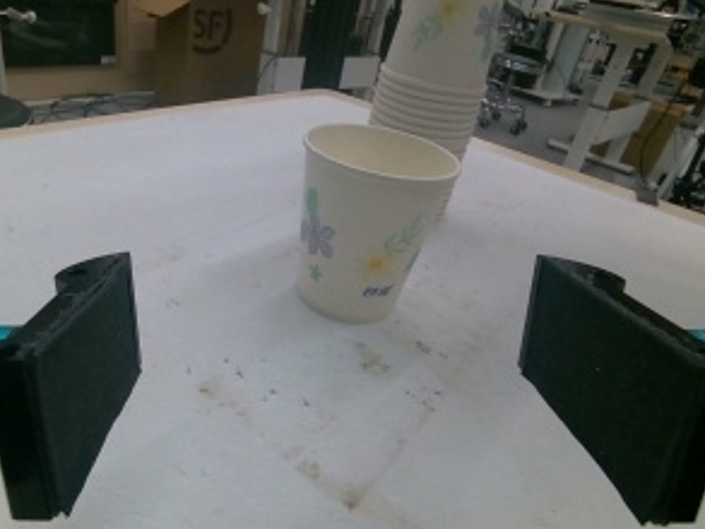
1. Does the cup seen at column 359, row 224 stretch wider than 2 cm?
yes
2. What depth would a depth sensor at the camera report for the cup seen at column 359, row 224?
23 cm
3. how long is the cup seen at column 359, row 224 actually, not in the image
10 cm
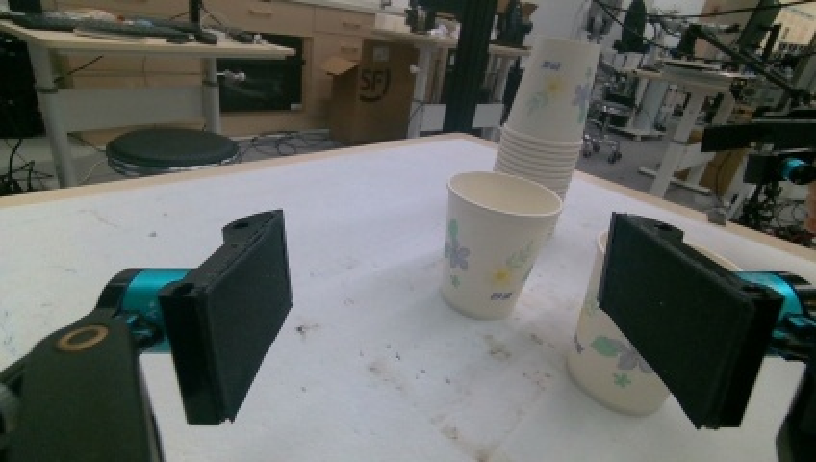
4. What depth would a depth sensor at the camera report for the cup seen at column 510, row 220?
23 cm
